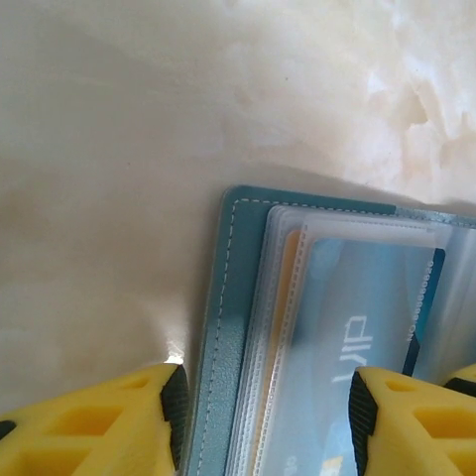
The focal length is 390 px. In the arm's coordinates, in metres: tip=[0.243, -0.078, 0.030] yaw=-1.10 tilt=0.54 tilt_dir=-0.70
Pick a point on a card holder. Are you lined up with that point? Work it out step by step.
Card holder: at (227, 297)
Where the gripper would land: (246, 359)
Error right in the image ≈ -0.004 m
Error up in the image ≈ 0.018 m
Image right, in the arm's axes = (cos(yaw), sin(yaw)) = (cos(-1.10), sin(-1.10)) = (0.454, -0.891)
Image up, in the arm's axes = (-sin(yaw), cos(yaw)) = (0.891, 0.454)
Move = error right × image right + error up × image up = -0.004 × (0.454, -0.891) + 0.018 × (0.891, 0.454) = (0.014, 0.012) m
Target = tip + move = (0.243, -0.078) + (0.014, 0.012) = (0.257, -0.066) m
Length of the move = √(0.014² + 0.012²) = 0.018 m
Lined up (within 0.02 m)? 0.018 < 0.02, so yes
